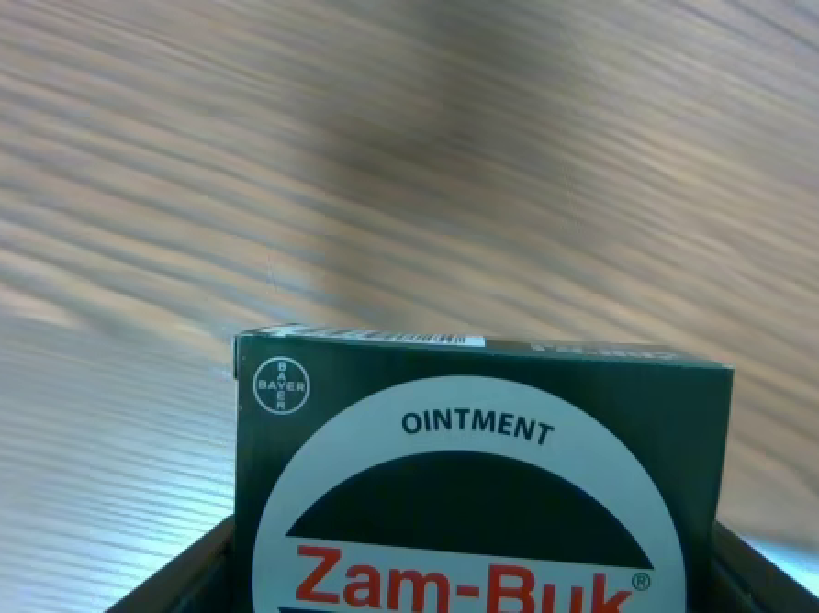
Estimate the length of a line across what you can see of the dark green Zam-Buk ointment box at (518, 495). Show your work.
Actual span ≈ 6.2 cm
Edge pixels: (237, 492), (716, 498)
Span in the image = √((716 - 237)² + (498 - 492)²) = 479 px
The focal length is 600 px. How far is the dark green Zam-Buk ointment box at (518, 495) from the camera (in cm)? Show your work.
Distance = focal length × actual span / span in the image = 600 × 6.2 / 479 = 7.8 cm
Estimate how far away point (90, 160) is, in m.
0.213
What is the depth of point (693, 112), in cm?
25.7
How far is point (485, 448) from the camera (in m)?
0.076
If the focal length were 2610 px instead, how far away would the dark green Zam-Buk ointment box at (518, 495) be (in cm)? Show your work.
Distance = focal length × actual span / span in the image = 2610 × 6.2 / 479 = 33.8 cm
